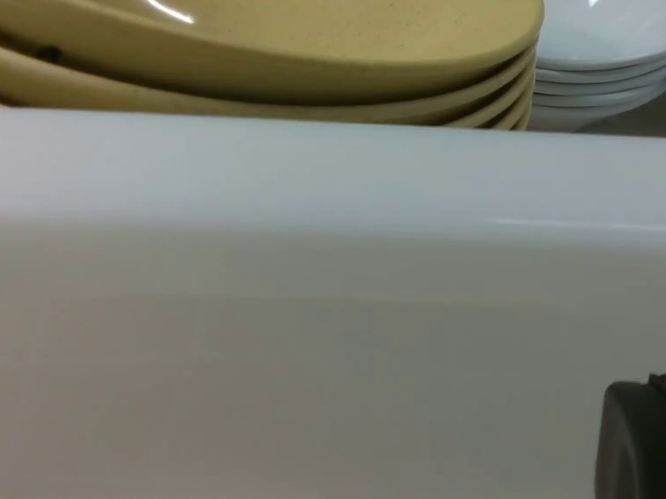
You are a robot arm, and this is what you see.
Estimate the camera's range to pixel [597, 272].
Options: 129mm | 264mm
129mm
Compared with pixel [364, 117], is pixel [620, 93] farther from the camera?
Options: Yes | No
Yes
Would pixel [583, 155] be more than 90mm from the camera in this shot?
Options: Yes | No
Yes
